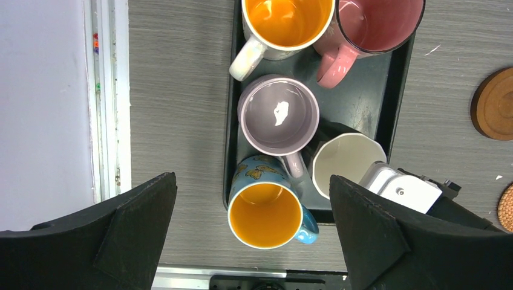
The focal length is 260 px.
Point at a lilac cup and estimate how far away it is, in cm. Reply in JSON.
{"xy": [278, 107], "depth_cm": 37.8}
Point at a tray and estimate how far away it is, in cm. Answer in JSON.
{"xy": [360, 105], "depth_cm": 38.7}
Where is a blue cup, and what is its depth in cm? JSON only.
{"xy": [270, 219], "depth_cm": 34.2}
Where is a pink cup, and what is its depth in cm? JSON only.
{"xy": [374, 24], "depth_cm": 32.7}
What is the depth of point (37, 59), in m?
0.331
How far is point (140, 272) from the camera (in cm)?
10.4
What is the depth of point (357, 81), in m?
0.379
